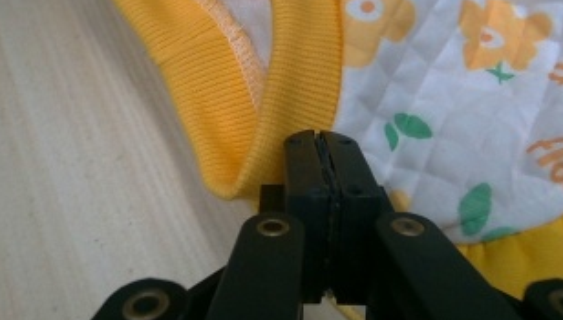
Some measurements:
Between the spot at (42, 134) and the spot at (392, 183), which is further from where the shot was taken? The spot at (42, 134).
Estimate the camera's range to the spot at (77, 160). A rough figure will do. 13 cm.
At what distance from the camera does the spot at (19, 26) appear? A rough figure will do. 15 cm.
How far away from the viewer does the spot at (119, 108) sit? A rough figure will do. 14 cm.
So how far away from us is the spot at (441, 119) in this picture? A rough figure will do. 10 cm.
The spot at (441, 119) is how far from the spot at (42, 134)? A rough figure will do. 13 cm.
